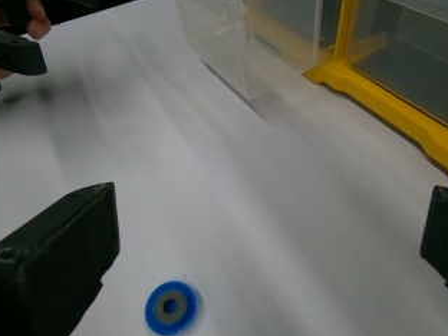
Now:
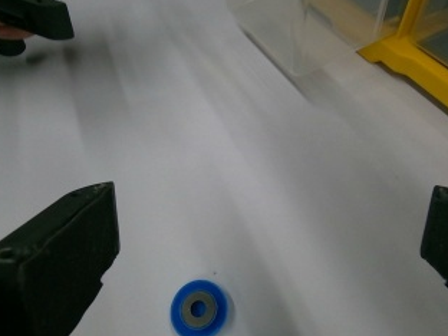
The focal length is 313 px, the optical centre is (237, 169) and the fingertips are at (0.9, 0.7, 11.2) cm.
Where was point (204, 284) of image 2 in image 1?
[176, 285]
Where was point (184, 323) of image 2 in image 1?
[157, 320]
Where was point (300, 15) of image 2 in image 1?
[244, 40]
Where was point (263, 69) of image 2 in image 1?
[224, 95]
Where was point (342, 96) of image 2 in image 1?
[293, 114]
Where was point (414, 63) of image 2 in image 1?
[350, 82]
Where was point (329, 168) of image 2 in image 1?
[285, 176]
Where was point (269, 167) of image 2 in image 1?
[232, 179]
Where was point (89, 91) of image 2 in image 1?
[65, 124]
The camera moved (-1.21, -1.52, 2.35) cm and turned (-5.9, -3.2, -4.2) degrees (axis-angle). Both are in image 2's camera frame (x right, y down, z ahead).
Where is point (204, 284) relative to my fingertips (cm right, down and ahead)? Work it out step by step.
Same point in image 1: (176, 285)
Lens distortion: small
With the camera's turn undone = (176, 285) rotated by (5.9, 3.2, 4.2) degrees = (189, 245)
Parallax in y = 245 − 284 = -39 px
Pixels from centre = 245 − 169 = 76 px
Depth = (focal length × move down − pixels from centre × move ahead) / parallax = (313 × (-1.52) − 76 × 2.35) / (-39) = (-475.76 − 178.6) / (-39) = -654.36 / (-39) = 16.8 cm
Right of the camera = (x − centre x) × depth / focal length = (204 − 237) × 16.8 / 313 = -1.8 cm
Down from the camera = (y − centre y) × depth / focal length = (284 − 169) × 16.8 / 313 = 6.2 cm
Offset = (right, down, depth) − fingertips = (-1.8, 6.2, 16.8) − (0.9, 0.7, 11.2) = (-2.7, 5.5, 5.6) cm
Is that point where the fingertips would close? no
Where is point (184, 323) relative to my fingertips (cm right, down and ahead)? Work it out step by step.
Same point in image 1: (157, 320)
Lens distortion: small
With the camera's turn undone = (157, 320) rotated by (5.9, 3.2, 4.2) degrees = (169, 275)
Parallax in y = 275 − 323 = -48 px
Pixels from centre = 275 − 169 = 106 px
Depth = (focal length × move down − pixels from centre × move ahead) / parallax = (313 × (-1.52) − 106 × 2.35) / (-48) = (-475.76 − 249.1) / (-48) = -724.86 / (-48) = 15.1 cm
Right of the camera = (x − centre x) × depth / focal length = (184 − 237) × 15.1 / 313 = -2.6 cm
Down from the camera = (y − centre y) × depth / focal length = (323 − 169) × 15.1 / 313 = 7.4 cm
Offset = (right, down, depth) − fingertips = (-2.6, 7.4, 15.1) − (0.9, 0.7, 11.2) = (-3.5, 6.7, 3.9) cm
Is that point where the fingertips would close? no
